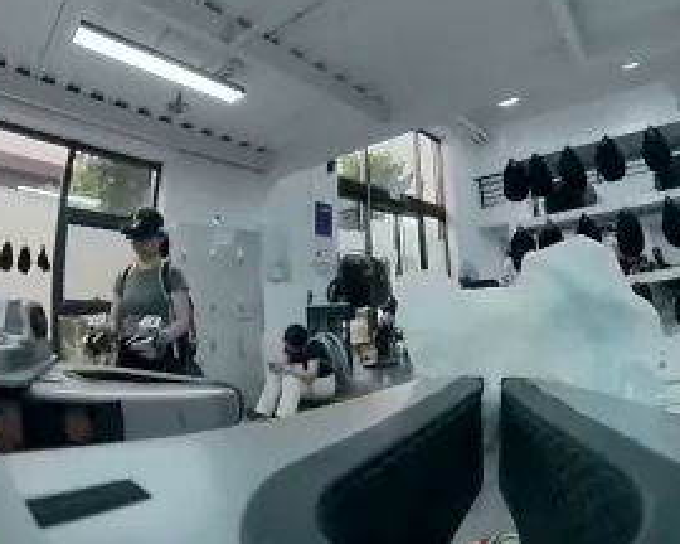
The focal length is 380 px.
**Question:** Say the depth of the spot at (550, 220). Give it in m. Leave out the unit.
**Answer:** 1.84

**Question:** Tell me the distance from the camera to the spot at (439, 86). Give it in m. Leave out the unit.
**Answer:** 3.04

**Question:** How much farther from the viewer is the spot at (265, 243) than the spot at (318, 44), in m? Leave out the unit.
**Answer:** 2.33

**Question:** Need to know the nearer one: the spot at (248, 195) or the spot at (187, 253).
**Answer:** spot at (187, 253)

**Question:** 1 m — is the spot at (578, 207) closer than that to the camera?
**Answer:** No.

